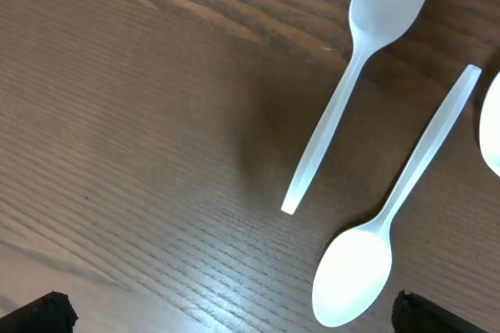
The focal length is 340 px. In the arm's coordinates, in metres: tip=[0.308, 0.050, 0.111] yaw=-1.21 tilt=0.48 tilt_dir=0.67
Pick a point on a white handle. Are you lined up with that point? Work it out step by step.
White handle: at (441, 125)
Going straight down, the gripper lands at: (258, 245)
Error right in the picture ≈ 0.105 m
Error up in the picture ≈ 0.072 m
Picture right, in the arm's axes = (cos(yaw), sin(yaw)) = (cos(-1.21), sin(-1.21)) = (0.353, -0.936)
Picture up, in the arm's axes = (-sin(yaw), cos(yaw)) = (0.936, 0.353)
Move = error right × picture right + error up × picture up = 0.105 × (0.353, -0.936) + 0.072 × (0.936, 0.353) = (0.104, -0.073) m
Goal = tip + move = (0.308, 0.050) + (0.104, -0.073) = (0.412, -0.023) m
Length of the move = √(0.104² + (-0.073)²) = 0.127 m
Lined up (within 0.02 m)? 0.127 ≥ 0.02, so no
